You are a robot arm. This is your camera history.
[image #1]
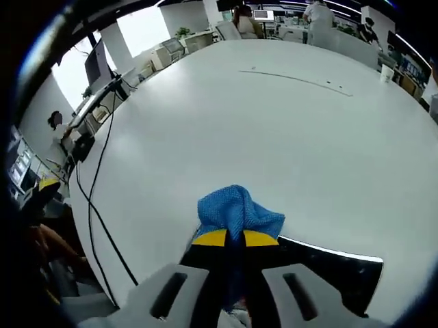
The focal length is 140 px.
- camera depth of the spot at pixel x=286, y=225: 0.13 m
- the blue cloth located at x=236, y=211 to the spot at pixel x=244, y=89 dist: 0.25 m
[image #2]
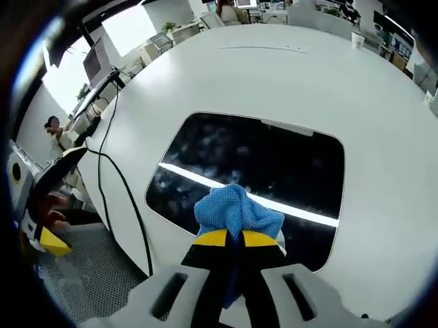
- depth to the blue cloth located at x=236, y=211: 0.11 m
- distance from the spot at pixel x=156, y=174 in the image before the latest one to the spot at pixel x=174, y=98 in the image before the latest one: 0.22 m
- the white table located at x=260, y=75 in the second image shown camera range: 0.24 m
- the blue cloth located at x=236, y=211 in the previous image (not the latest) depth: 0.11 m
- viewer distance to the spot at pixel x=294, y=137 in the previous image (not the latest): 0.18 m
